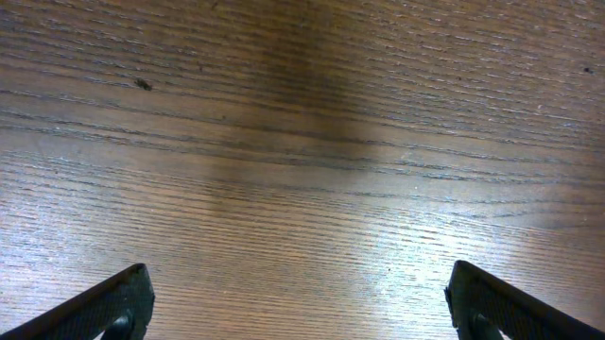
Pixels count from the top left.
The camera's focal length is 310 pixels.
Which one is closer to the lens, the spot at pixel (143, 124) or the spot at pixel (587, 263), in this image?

the spot at pixel (143, 124)

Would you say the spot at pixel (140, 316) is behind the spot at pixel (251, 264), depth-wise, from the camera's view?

no

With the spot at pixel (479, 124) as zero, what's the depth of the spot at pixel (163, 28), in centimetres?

-2 centimetres

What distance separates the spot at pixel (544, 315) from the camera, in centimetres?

6 centimetres

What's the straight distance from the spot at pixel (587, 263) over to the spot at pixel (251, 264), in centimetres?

16 centimetres

